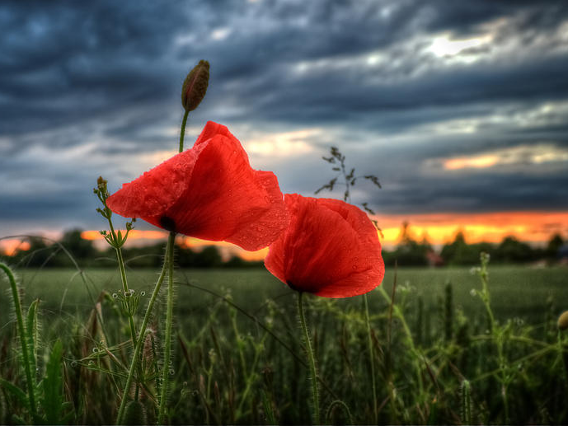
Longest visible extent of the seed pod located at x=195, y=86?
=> 2.0 centimetres
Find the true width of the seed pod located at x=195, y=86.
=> 0.9 centimetres
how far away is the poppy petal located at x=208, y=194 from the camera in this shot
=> 27.1 centimetres
